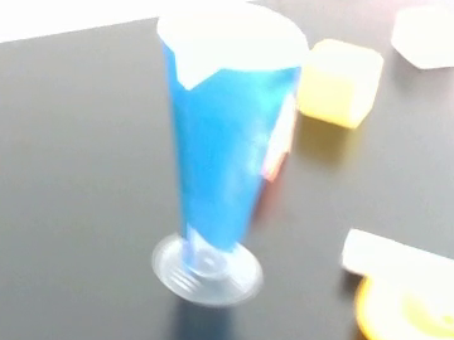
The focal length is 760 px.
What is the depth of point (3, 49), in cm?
59.1
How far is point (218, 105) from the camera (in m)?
0.306
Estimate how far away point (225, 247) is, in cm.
37.4
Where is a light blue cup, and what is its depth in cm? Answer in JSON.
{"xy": [233, 59], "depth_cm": 30.2}
